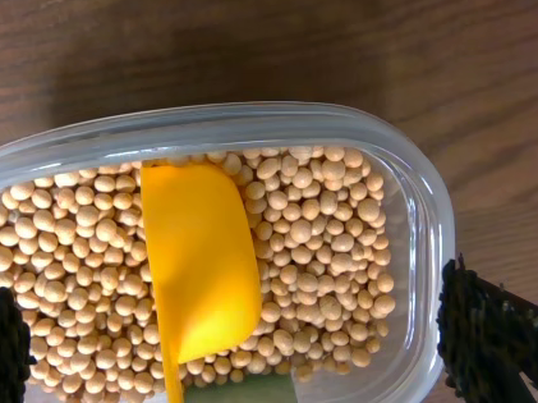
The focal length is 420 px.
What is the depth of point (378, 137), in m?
0.116
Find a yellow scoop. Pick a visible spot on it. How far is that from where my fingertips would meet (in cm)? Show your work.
Where the fingertips would meet: at (217, 322), depth ≈ 9.5 cm
Yellow scoop: at (198, 234), depth ≈ 12.6 cm
Forward = object depth - fingertip depth = 12.6 - 9.5 = 3.1 cm
Right of the fingertips ≈ -0.6 cm
Down from the fingertips ≈ -1.5 cm
Total distance = √(forward² + right² + down²) = √(3.1² + (-0.6)² + (-1.5)²) = 3.5 cm
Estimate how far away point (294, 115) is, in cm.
11.6
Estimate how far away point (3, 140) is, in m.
0.183
